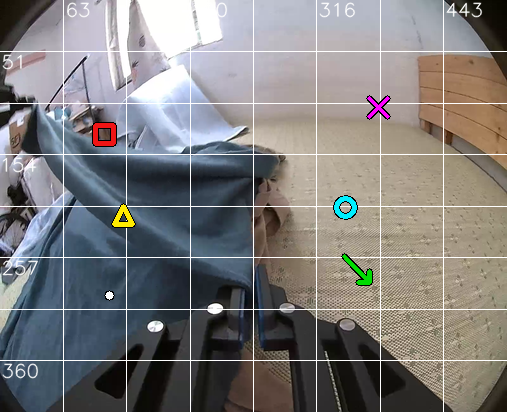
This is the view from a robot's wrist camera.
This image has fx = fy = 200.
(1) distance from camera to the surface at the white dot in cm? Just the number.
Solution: 12.4
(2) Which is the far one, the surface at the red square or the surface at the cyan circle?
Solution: surface at the red square
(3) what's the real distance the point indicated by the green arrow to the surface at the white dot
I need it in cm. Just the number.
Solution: 23.5
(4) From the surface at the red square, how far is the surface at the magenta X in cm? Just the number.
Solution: 193.0
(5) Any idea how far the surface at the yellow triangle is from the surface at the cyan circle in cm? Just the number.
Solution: 26.4
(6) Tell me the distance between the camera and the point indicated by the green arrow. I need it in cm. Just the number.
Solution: 15.5
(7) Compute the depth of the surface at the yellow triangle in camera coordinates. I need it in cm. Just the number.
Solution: 11.3
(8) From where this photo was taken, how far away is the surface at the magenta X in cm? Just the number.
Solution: 75.8
